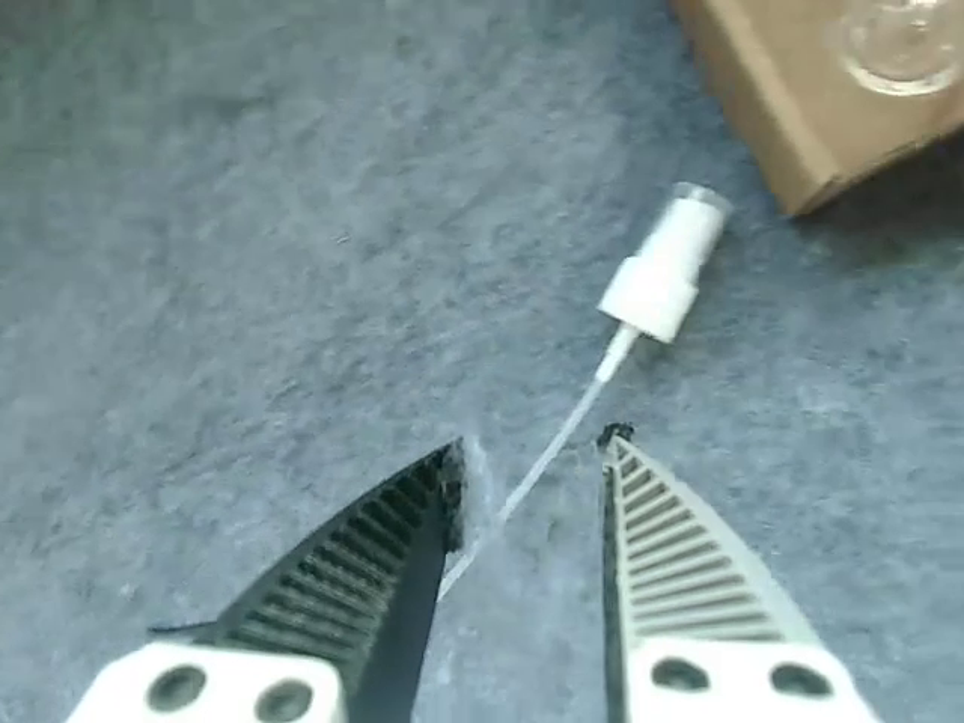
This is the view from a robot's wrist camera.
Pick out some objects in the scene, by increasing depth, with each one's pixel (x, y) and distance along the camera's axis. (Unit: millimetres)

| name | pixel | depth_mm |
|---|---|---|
| cardboard box | [774, 70] | 153 |
| clear glass bottle | [890, 47] | 181 |
| white spray pump | [651, 292] | 186 |

